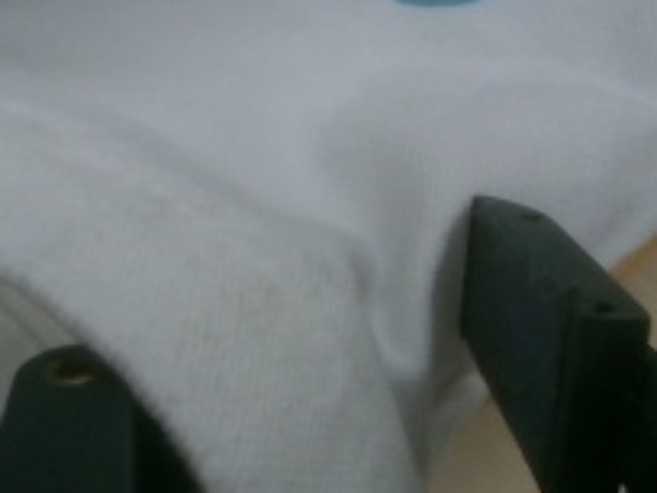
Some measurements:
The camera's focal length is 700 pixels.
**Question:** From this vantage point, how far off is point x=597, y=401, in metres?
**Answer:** 0.079

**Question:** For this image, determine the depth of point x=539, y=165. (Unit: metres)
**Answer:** 0.138

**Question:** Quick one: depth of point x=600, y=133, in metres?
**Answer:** 0.155

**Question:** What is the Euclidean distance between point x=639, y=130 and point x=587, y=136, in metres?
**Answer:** 0.019

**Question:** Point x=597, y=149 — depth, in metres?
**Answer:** 0.150

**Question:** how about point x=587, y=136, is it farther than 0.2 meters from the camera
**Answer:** No

